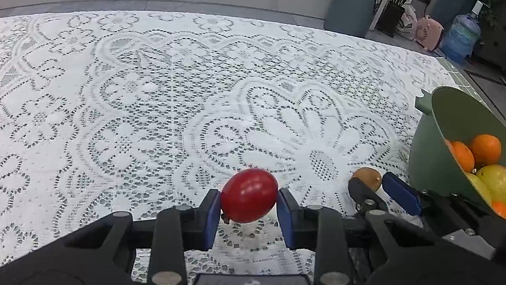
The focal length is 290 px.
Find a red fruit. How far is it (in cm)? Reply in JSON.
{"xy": [249, 194], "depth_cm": 14.5}
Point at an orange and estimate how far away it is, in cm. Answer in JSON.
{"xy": [485, 147], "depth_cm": 26.2}
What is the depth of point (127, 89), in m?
0.270
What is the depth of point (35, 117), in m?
0.216
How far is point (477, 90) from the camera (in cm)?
169.1
